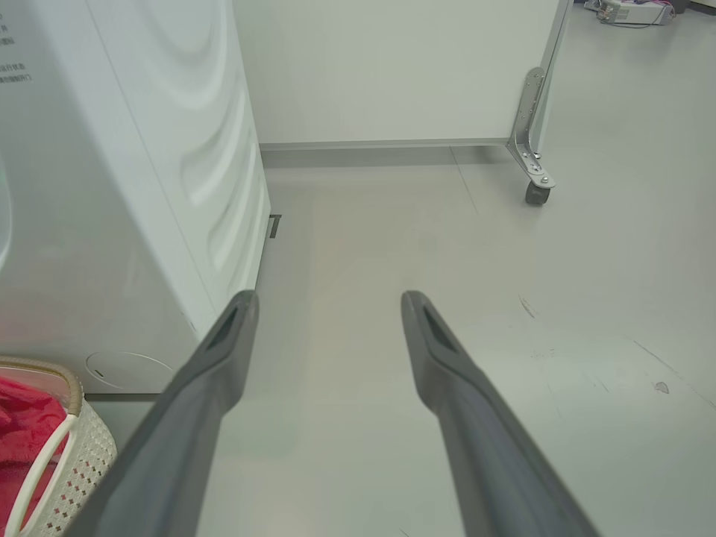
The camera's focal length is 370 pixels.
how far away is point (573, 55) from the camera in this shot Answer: It's about 1643 mm away.
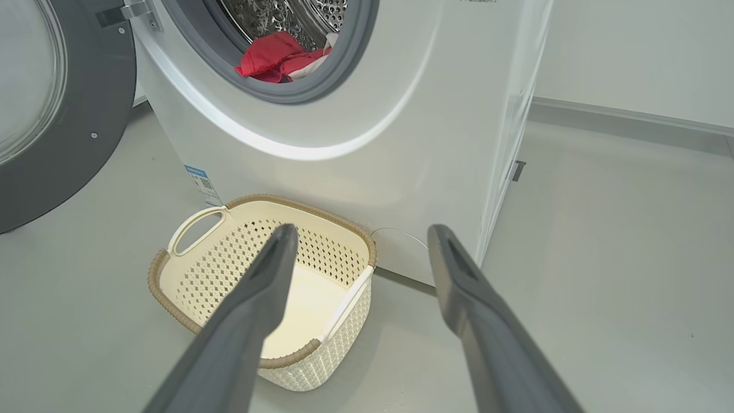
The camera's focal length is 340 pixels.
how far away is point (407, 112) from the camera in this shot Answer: It's about 349 mm away.
